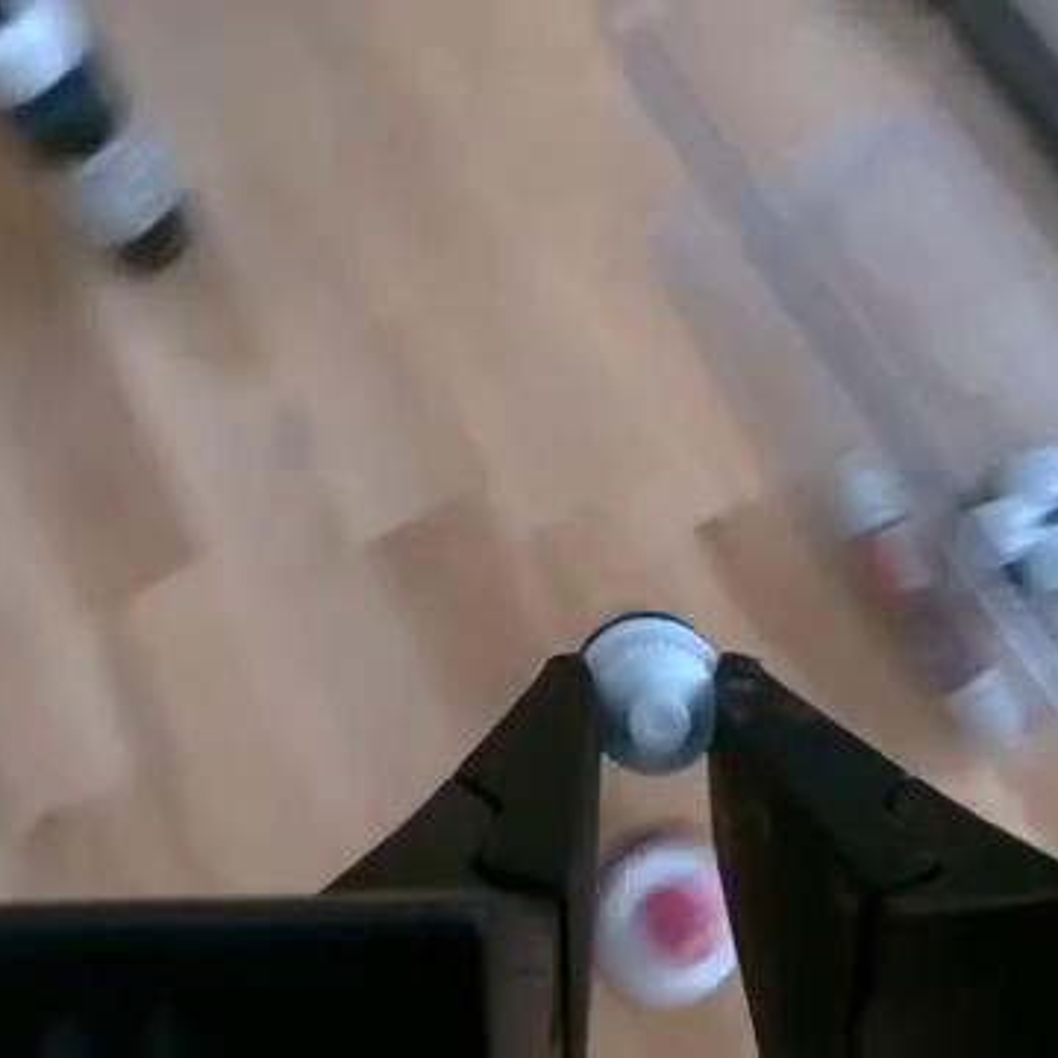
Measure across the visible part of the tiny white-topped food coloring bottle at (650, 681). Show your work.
Real size ≈ 1.8 cm
Edges: (650, 615), (650, 774)
Size in pixels = 774 - 615 = 159 px
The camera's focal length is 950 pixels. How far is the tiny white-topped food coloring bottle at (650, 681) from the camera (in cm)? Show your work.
Depth = focal length × real size / size in pixels = 950 × 1.8 / 159 = 10.8 cm
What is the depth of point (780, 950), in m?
0.076
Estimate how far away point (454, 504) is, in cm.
29.8
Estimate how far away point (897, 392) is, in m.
0.313
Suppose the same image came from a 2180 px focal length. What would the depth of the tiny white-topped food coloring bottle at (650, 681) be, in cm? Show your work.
Depth = focal length × real size / size in pixels = 2180 × 1.8 / 159 = 24.7 cm
